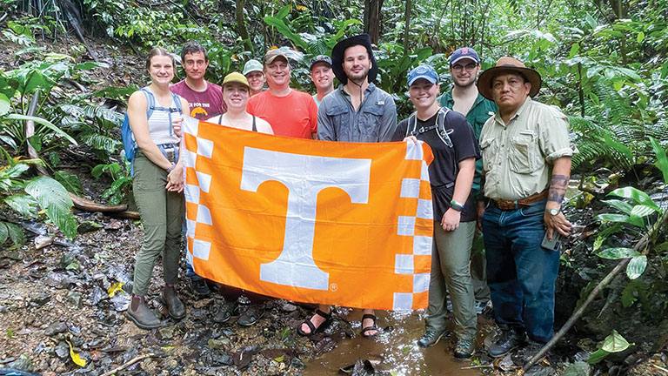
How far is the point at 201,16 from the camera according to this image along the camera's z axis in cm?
952

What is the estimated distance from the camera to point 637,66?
4586mm

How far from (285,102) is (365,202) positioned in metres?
1.28

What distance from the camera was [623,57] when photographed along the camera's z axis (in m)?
5.64

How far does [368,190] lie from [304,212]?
50 cm

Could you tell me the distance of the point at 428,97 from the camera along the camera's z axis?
2.84 meters

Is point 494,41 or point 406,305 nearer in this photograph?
point 406,305

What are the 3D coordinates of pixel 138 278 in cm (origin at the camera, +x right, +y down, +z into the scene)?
(-148, 68, 313)

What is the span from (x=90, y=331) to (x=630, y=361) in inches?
143

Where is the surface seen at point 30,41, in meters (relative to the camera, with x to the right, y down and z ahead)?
(-4.27, -2.06, 5.84)

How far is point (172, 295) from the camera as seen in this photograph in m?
3.38

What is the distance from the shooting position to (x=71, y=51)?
22.8ft

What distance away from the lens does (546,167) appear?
2.73 meters

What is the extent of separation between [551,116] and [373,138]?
4.01ft

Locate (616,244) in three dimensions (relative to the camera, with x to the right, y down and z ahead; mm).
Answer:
(2077, 413, 3051)

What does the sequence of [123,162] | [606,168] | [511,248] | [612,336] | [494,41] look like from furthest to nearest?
1. [494,41]
2. [123,162]
3. [606,168]
4. [511,248]
5. [612,336]

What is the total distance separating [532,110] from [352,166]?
1263 mm

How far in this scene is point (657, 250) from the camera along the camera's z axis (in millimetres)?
2557

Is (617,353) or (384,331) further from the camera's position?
(384,331)

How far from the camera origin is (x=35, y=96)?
15.2 feet

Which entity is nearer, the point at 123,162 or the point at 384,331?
the point at 384,331

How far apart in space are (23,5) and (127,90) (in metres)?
3.61

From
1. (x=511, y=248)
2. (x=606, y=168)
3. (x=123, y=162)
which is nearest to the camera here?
(x=511, y=248)
